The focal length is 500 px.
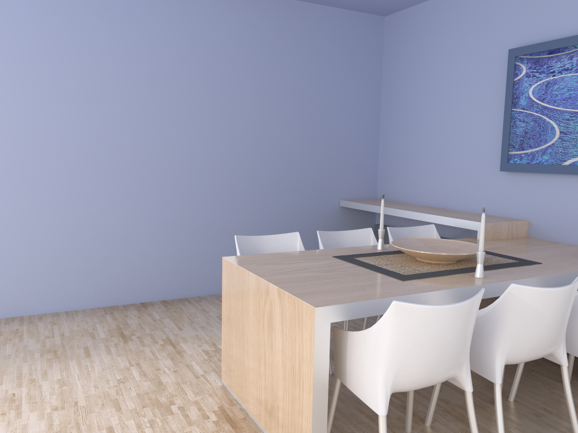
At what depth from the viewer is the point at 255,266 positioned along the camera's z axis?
2503 mm

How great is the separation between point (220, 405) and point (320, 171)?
9.30 feet

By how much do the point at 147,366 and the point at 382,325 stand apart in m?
1.79

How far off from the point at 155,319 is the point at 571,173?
3.14 metres

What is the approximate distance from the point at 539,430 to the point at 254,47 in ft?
11.8

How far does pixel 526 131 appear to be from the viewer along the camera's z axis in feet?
11.8

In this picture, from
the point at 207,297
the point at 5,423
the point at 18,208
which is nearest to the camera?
the point at 5,423

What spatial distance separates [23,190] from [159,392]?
2.04 metres

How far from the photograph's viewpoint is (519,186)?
12.3 ft

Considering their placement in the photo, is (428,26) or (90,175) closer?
(90,175)

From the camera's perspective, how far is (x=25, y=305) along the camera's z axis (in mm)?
3859

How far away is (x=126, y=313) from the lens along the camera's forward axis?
3986 mm

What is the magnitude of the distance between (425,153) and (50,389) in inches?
139

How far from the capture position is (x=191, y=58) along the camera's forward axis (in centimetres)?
422

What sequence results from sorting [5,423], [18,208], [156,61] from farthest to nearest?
[156,61] → [18,208] → [5,423]

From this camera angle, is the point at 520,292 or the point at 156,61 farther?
the point at 156,61

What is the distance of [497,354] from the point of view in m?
2.06

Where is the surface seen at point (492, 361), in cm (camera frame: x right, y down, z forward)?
(84, 60, 207)

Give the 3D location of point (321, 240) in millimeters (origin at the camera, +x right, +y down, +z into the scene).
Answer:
(213, 157, 3286)

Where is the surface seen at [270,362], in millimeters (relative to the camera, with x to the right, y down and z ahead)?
(-84, 648, 2224)

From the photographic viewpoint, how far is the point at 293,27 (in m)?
4.62

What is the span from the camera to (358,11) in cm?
491
